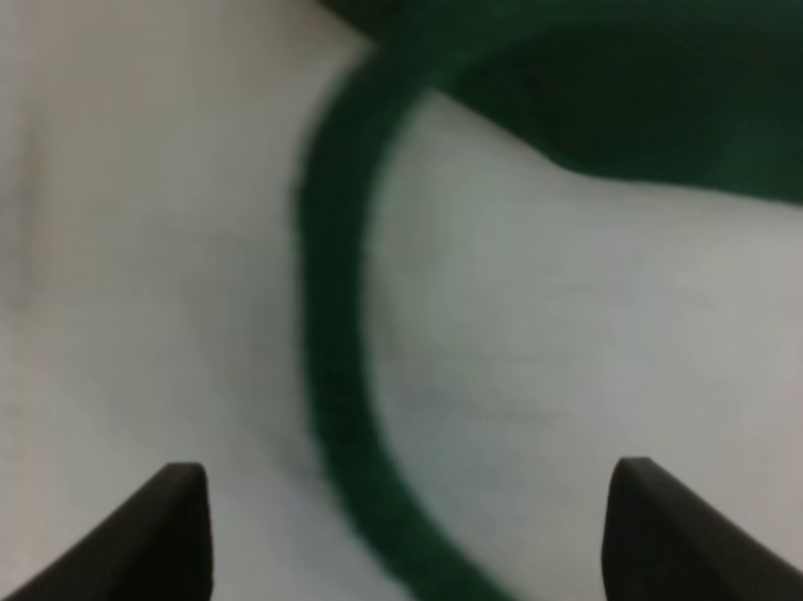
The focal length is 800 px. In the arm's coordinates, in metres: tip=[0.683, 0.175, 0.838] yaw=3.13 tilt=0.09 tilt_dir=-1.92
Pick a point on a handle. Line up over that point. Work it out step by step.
Handle: pixel (340, 333)
Spot straight below the gripper: (383, 310)
Gap right in the picture ~ -0.013 m
Gap up in the picture ~ -0.007 m
Picture right, in the arm's axes = (cos(yaw), sin(yaw)) = (cos(3.13), sin(3.13)) = (-1.000, 0.012)
Picture up, in the arm's axes = (-sin(yaw), cos(yaw)) = (-0.012, -1.000)
Move = gap right * picture right + gap up * picture up = -0.013 * (-1.000, 0.012) + (-0.007) * (-0.012, -1.000) = (0.013, 0.007) m
New position = tip + move = (0.683, 0.175) + (0.013, 0.007) = (0.696, 0.182) m
Length of the move = sqrt(0.013**2 + 0.007**2) = 0.015 m
Lined up before the move (within 0.02 m)? 0.015 < 0.02, so yes
